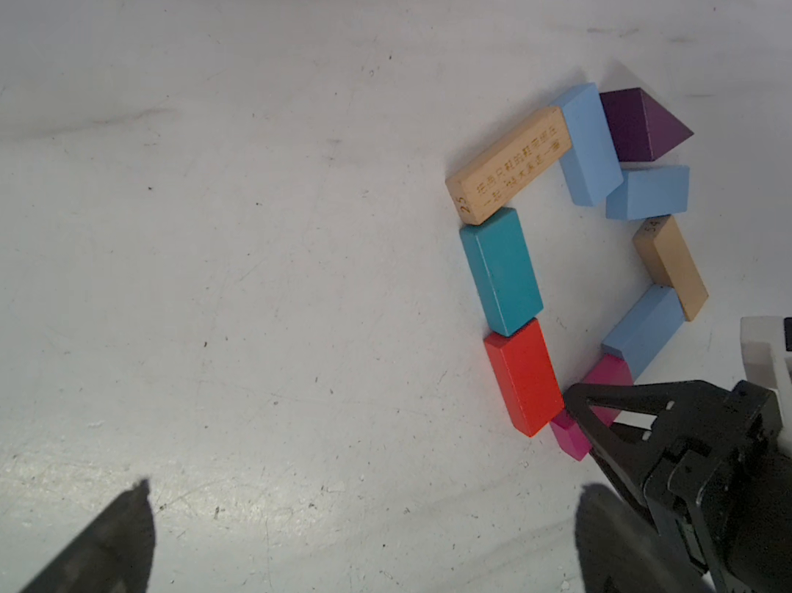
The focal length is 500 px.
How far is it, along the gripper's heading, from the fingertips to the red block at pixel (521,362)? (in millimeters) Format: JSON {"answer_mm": 153}
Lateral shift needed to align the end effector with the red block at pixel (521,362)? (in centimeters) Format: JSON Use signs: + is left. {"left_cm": -10}
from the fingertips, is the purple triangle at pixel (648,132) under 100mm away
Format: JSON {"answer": false}
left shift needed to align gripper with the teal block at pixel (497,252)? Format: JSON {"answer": false}
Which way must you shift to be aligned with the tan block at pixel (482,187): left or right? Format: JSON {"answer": "right"}
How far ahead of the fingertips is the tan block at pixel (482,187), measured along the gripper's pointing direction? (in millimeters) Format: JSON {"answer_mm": 170}
